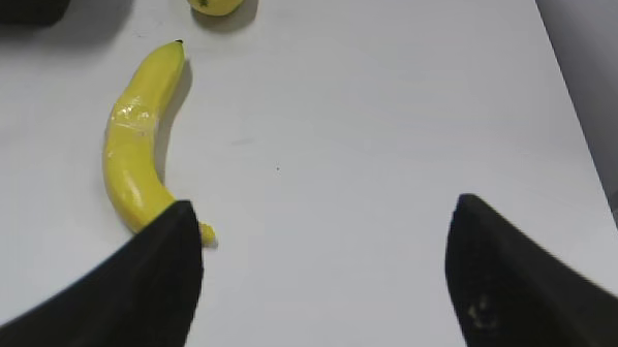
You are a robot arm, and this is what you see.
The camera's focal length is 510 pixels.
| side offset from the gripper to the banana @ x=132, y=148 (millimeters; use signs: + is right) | -133 |
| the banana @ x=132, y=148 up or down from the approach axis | down |
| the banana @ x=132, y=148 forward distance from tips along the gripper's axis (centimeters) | 23 |
